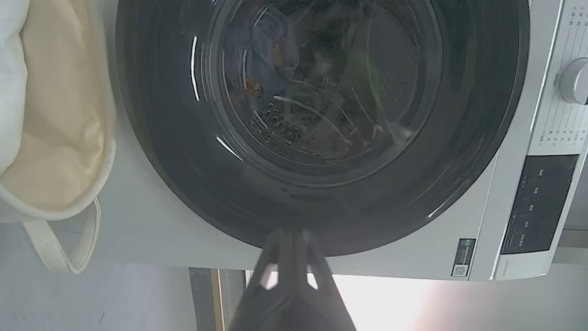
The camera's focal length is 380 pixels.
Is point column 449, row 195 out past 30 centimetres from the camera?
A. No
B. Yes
B.
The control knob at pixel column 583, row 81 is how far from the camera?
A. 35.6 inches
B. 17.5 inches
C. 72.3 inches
B.
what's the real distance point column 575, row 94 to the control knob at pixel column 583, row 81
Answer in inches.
0.7 inches
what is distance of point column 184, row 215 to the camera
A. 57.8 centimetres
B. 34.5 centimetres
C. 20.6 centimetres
A.
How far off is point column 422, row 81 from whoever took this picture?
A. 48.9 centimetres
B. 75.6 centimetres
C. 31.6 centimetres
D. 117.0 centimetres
A.
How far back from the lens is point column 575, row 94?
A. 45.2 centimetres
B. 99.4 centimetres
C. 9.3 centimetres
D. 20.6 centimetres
A.
